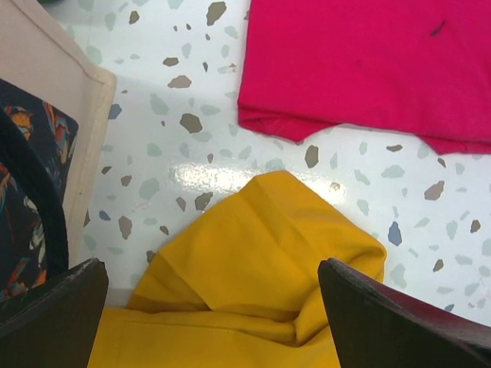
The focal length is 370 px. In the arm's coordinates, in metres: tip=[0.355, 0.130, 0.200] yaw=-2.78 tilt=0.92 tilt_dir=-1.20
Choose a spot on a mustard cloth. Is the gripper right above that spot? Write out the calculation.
Mustard cloth: at (219, 353)
Spot straight below the gripper: (215, 252)
Offset right in the picture ~ 0.003 m
Offset up in the picture ~ -0.077 m
Picture right, in the arm's axes = (cos(yaw), sin(yaw)) = (cos(-2.78), sin(-2.78)) = (-0.935, -0.354)
Picture up, in the arm's axes = (-sin(yaw), cos(yaw)) = (0.354, -0.935)
Move = offset right * picture right + offset up * picture up = 0.003 * (-0.935, -0.354) + (-0.077) * (0.354, -0.935) = (-0.030, 0.071) m
New position = tip + move = (0.355, 0.130) + (-0.030, 0.071) = (0.325, 0.201) m
Length of the move = sqrt((-0.030)**2 + 0.071**2) = 0.077 m
Lined up (within 0.02 m)? 0.077 >= 0.02, so no
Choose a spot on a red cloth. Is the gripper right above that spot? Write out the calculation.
Red cloth: at (413, 61)
Spot straight below the gripper: (215, 252)
Offset right in the picture ~ 0.169 m
Offset up in the picture ~ 0.165 m
Picture right, in the arm's axes = (cos(yaw), sin(yaw)) = (cos(-2.78), sin(-2.78)) = (-0.935, -0.354)
Picture up, in the arm's axes = (-sin(yaw), cos(yaw)) = (0.354, -0.935)
Move = offset right * picture right + offset up * picture up = 0.169 * (-0.935, -0.354) + 0.165 * (0.354, -0.935) = (-0.100, -0.214) m
New position = tip + move = (0.355, 0.130) + (-0.100, -0.214) = (0.255, -0.084) m
Length of the move = sqrt((-0.100)**2 + (-0.214)**2) = 0.236 m
Lined up (within 0.02 m)? 0.236 >= 0.02, so no
